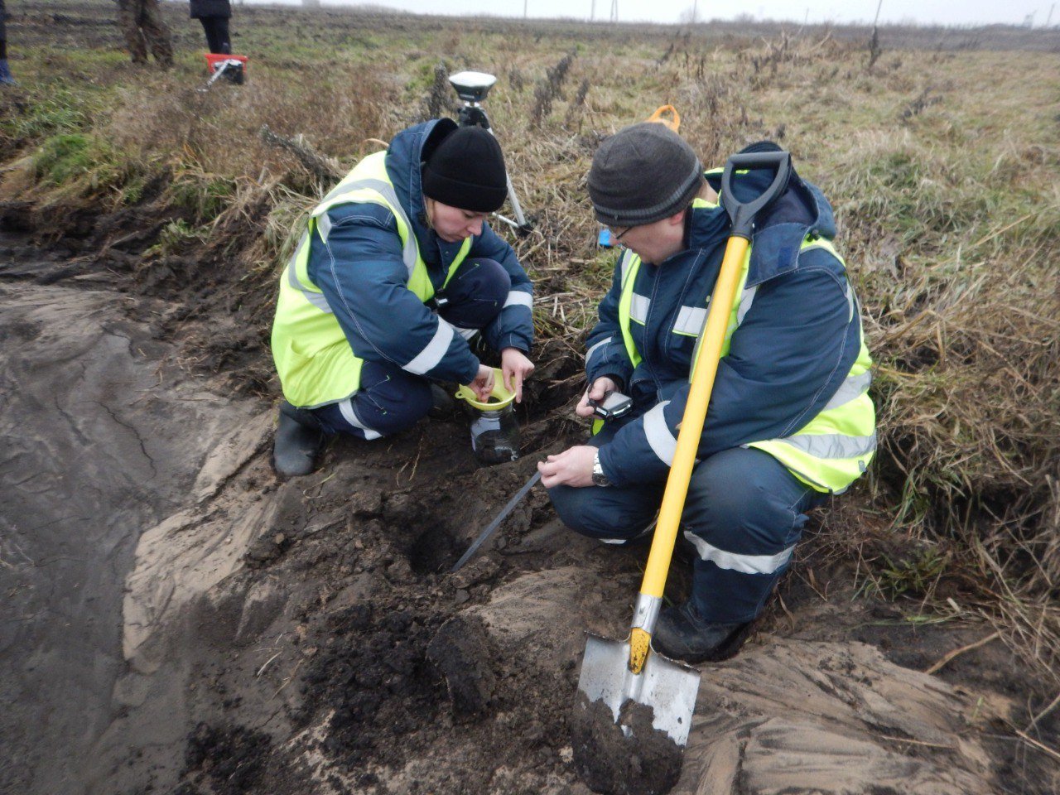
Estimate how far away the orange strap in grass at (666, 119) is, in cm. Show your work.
Endpoints: (650, 116), (679, 129)
True size ~ 12.4 cm
Apparent size = sqrt((679 - 650)**2 + (129 - 116)**2) = 32 px
Focal length ~ 650 px
Distance = focal length * true size / apparent size = 650 * 12.4 / 32 = 251.9 cm
